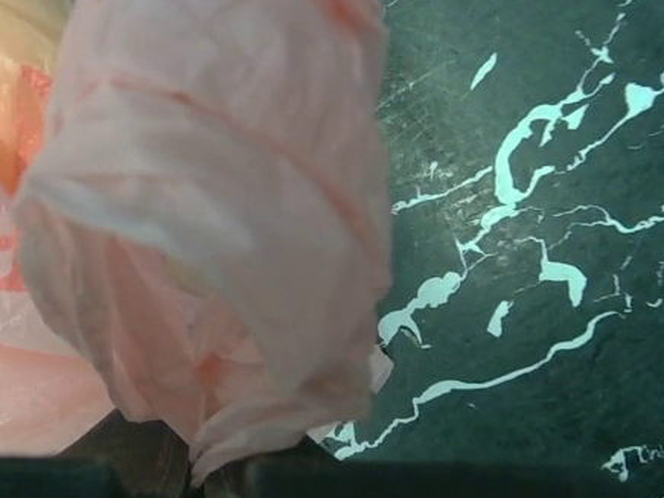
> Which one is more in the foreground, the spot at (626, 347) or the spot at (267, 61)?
The spot at (267, 61) is nearer.
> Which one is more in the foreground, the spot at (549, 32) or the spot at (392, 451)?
The spot at (549, 32) is nearer.
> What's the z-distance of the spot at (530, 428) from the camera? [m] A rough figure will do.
Depth: 0.21 m.
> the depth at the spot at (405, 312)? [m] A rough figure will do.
About 0.20 m.
